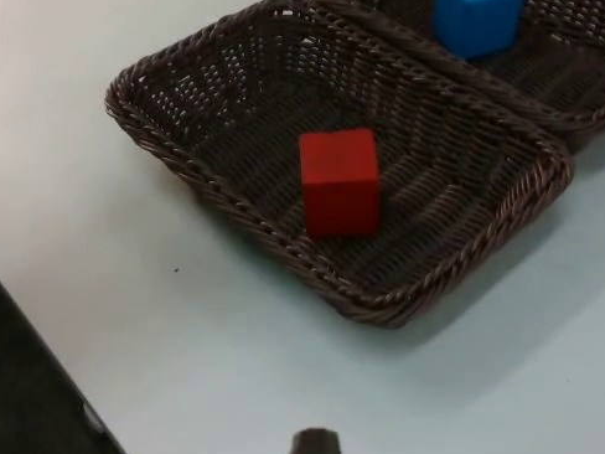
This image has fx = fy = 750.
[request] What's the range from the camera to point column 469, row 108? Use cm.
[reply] 51.8 cm
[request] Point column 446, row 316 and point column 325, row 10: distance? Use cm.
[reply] 26.9 cm
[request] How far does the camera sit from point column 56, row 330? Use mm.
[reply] 476 mm
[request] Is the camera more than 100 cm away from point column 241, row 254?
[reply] No
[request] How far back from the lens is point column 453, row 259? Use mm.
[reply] 422 mm
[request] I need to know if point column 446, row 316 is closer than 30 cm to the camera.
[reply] No
